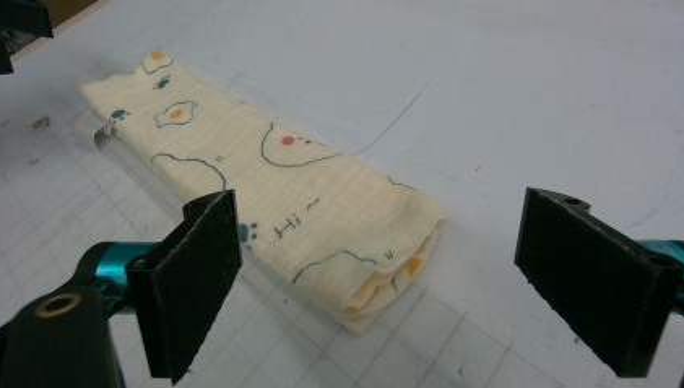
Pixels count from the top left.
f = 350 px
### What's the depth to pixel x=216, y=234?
8.9 cm

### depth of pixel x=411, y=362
14.1 cm

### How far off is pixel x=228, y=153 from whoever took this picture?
20.8 cm

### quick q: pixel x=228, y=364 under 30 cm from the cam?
yes

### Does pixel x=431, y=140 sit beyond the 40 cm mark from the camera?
no

